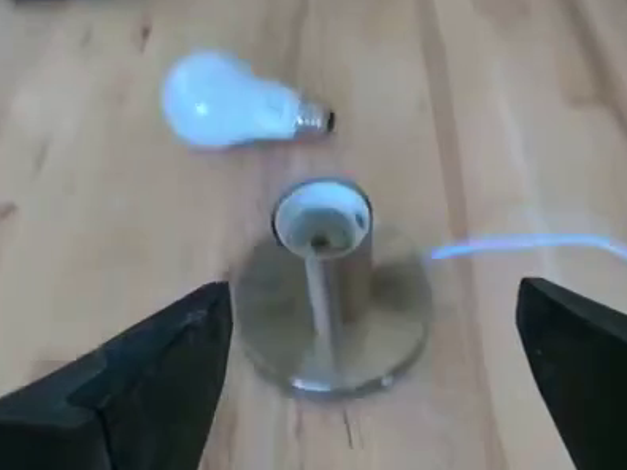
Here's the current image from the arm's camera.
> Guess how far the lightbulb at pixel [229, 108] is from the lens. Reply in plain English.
Along the camera's viewing axis, the lightbulb at pixel [229, 108] is 12.3 inches out.
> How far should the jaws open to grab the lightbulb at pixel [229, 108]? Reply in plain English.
The width of the lightbulb at pixel [229, 108] is 1.9 inches.
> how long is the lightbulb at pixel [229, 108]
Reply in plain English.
A ruler laid along the lightbulb at pixel [229, 108] would read about 3.5 inches.
